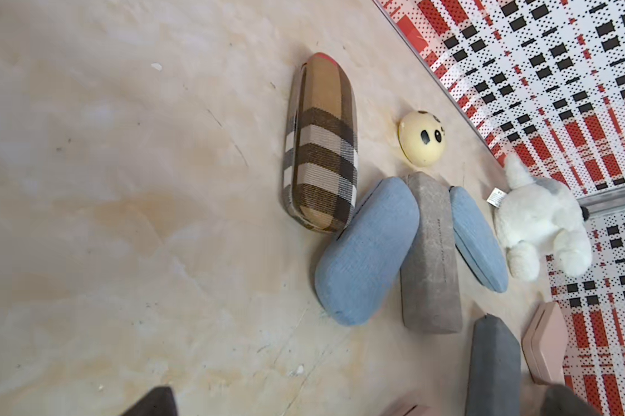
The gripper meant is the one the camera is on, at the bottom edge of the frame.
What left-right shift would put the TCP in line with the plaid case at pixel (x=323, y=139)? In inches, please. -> left: 1.0
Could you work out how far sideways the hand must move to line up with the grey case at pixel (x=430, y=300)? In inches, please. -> right: 2.9
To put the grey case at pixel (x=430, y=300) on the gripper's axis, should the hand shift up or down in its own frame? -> down
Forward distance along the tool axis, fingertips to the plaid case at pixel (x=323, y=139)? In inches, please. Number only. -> 8.8
